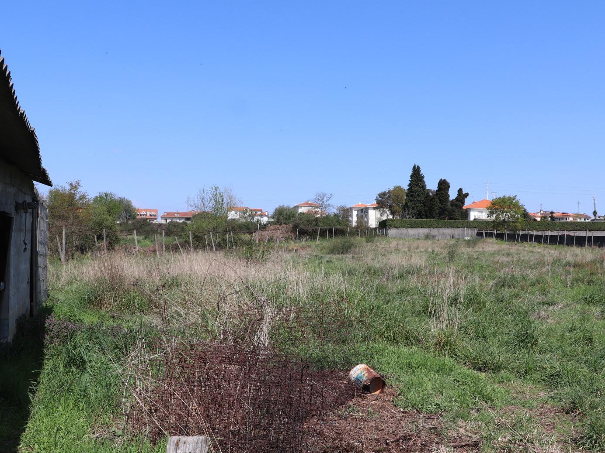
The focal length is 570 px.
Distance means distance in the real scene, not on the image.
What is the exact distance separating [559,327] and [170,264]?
7921 mm

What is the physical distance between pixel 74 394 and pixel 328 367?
273 cm

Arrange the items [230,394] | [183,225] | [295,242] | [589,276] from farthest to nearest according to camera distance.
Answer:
[183,225], [295,242], [589,276], [230,394]

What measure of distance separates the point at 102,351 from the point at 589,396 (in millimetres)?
5496

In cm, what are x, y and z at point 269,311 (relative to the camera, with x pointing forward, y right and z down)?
(656, -38, 99)

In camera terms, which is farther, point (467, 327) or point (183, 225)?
point (183, 225)

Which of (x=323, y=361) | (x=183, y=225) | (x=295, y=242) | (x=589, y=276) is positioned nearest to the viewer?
(x=323, y=361)

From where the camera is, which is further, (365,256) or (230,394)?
(365,256)

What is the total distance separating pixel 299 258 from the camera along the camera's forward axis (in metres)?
15.9

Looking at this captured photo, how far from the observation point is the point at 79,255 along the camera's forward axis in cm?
2246

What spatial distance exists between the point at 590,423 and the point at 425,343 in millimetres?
3352

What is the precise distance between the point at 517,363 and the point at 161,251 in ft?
54.5

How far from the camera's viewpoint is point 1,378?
550 centimetres

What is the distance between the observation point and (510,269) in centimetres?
1603

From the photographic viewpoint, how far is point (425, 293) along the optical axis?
36.9 feet

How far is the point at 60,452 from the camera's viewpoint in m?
4.31

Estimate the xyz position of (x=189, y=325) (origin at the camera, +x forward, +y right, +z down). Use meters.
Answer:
(6.87, -1.36, 1.20)

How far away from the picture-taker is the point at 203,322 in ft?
23.0

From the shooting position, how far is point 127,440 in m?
4.36

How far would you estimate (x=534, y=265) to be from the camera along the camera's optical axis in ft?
57.8

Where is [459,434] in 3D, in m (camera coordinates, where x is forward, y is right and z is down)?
(4.96, 1.39, 1.84)

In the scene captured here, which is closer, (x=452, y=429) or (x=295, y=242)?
(x=452, y=429)

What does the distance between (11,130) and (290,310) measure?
3986 millimetres
